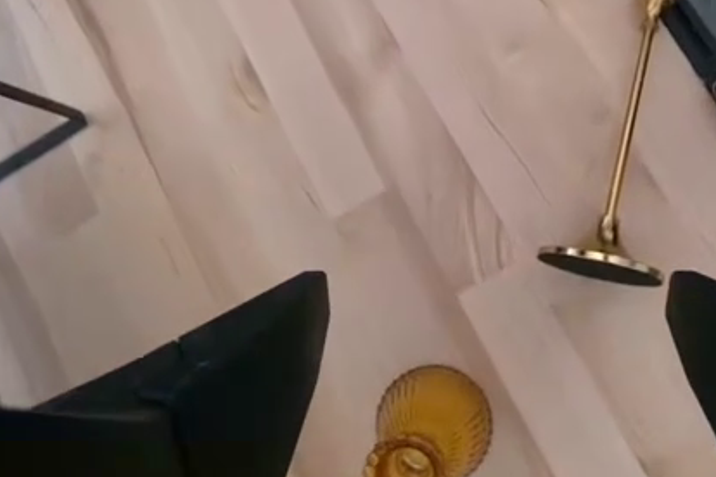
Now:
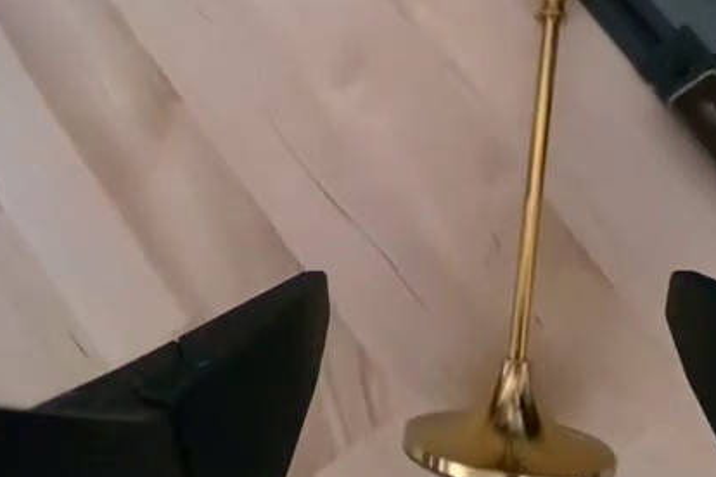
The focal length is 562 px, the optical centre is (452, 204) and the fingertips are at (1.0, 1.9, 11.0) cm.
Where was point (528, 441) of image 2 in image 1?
[613, 246]
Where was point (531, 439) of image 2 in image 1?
[615, 246]
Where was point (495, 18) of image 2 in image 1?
[611, 26]
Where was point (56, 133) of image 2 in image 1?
[313, 60]
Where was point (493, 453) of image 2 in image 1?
[596, 247]
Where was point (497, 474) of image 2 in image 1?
[598, 253]
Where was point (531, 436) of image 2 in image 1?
[615, 245]
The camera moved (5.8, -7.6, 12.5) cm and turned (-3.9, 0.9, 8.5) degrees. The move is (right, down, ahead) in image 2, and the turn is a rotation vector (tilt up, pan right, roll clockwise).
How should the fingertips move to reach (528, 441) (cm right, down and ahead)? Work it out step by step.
Match in image 1: (613, 246)
Lens distortion: small
Corrected for the turn = (613, 246) rotated by (3.9, -0.9, -8.5) degrees = (605, 184)
Shift in y = 184 − 441 = -257 px
Pixels from centre = 184 − 204 = -20 px
Depth = (focal length × move down − pixels from centre × move ahead) / shift = (562 × (-7.6) − (-20) × 12.5) / (-257) = (-4271.2 − (-250)) / (-257) = -4021.2 / (-257) = 15.6 cm
Right of the camera = (x − centre x) × depth / focal length = (528 − 452) × 15.6 / 562 = 2.1 cm
Down from the camera = (y − centre y) × depth / focal length = (441 − 204) × 15.6 / 562 = 6.6 cm
Offset = (right, down, depth) − fingertips = (2.1, 6.6, 15.6) − (1.0, 1.9, 11.0) = (1.1, 4.7, 4.6) cm
Between the fingers? no
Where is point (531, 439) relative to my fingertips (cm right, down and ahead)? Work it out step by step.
Match in image 1: (615, 246)
Lens distortion: small
Corrected for the turn = (615, 246) rotated by (3.9, -0.9, -8.5) degrees = (607, 184)
Shift in y = 184 − 439 = -255 px
Pixels from centre = 184 − 204 = -20 px
Depth = (focal length × move down − pixels from centre × move ahead) / shift = (562 × (-7.6) − (-20) × 12.5) / (-255) = (-4271.2 − (-250)) / (-255) = -4021.2 / (-255) = 15.8 cm
Right of the camera = (x − centre x) × depth / focal length = (531 − 452) × 15.8 / 562 = 2.2 cm
Down from the camera = (y − centre y) × depth / focal length = (439 − 204) × 15.8 / 562 = 6.6 cm
Offset = (right, down, depth) − fingertips = (2.2, 6.6, 15.8) − (1.0, 1.9, 11.0) = (1.2, 4.7, 4.8) cm
Between the fingers? no
